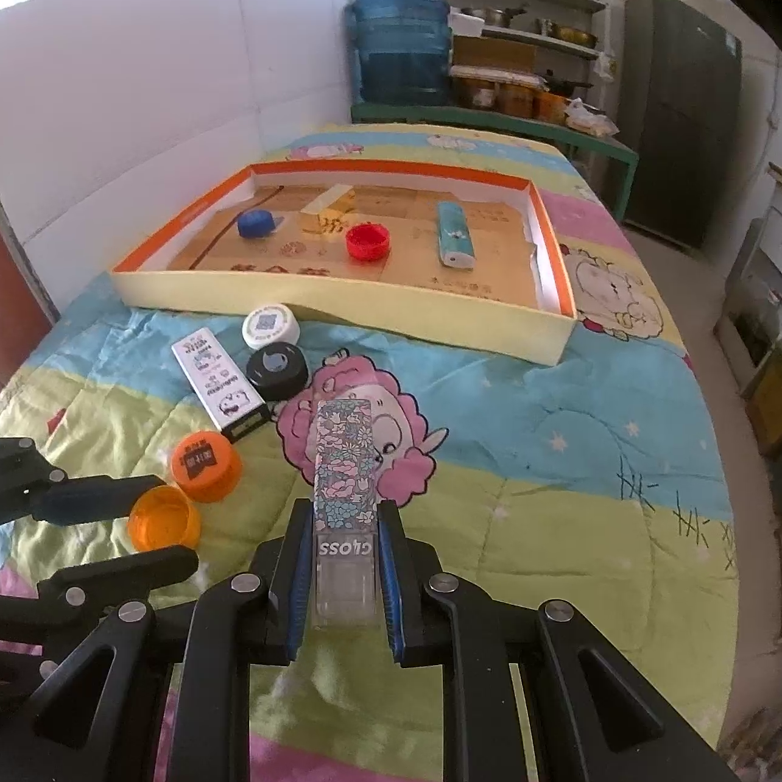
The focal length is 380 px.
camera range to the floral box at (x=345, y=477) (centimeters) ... 12
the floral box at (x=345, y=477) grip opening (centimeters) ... 2
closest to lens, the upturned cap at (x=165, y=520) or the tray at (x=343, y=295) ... upturned cap
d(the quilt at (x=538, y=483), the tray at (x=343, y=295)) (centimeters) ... 13
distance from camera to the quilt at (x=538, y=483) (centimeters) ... 14
